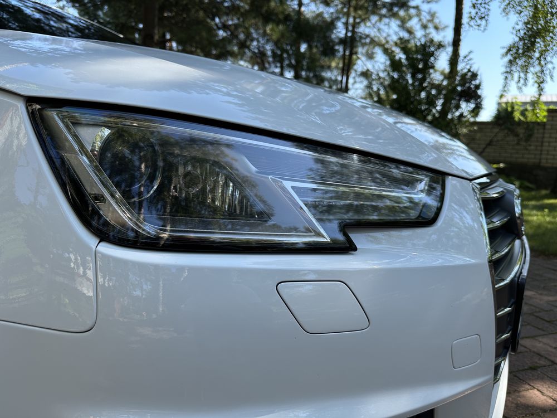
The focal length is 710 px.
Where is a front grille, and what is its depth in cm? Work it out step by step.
Location: (504, 261)
Endpoints: (499, 179), (499, 377)
Span in the image = 377 − 179 = 198 px
Physical span ≈ 35.8 cm
Depth = focal length × physical span ÷ span in the image = 710 × 35.8 ÷ 198 = 128.4 cm
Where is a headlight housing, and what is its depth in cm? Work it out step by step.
Location: (222, 185)
Endpoints: (49, 160), (436, 210)
Span in the image = √((436 − 49)² + (210 − 160)²) = 390 px
Physical span ≈ 61.0 cm
Depth = focal length × physical span ÷ span in the image = 710 × 61.0 ÷ 390 = 111.1 cm
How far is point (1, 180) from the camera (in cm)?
108.2
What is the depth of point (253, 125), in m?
1.128
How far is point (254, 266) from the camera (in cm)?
108.8
